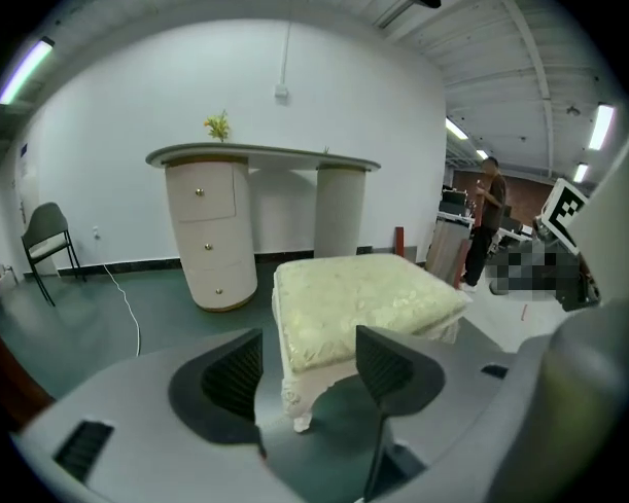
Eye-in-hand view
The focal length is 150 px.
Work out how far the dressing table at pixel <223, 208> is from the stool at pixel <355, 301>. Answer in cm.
60.5 cm
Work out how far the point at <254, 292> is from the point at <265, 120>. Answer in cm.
115.0 cm
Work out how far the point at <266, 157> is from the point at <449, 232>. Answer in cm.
188.3 cm
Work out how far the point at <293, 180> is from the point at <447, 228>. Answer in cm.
166.6 cm
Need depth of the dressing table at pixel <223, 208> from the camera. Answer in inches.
22.3 in
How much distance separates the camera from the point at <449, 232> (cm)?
140.0 cm
